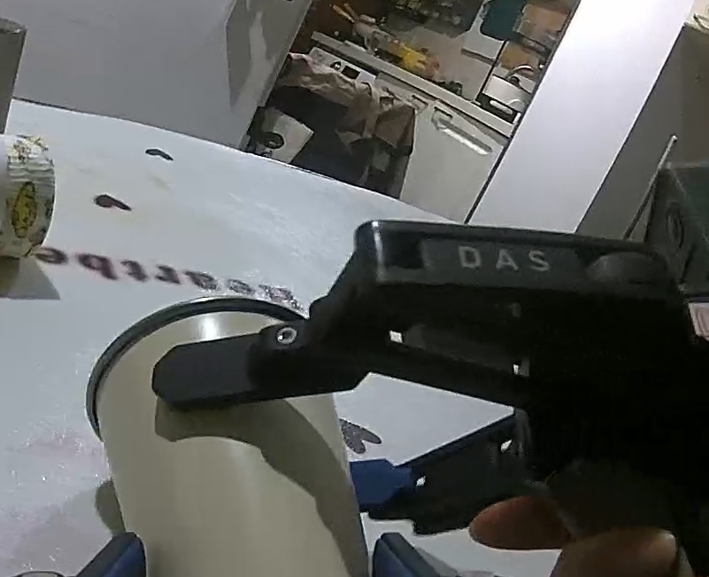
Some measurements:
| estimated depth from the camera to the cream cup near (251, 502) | 5.5 inches |
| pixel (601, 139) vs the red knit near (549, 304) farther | not in the image |
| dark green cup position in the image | dark green cup not visible |
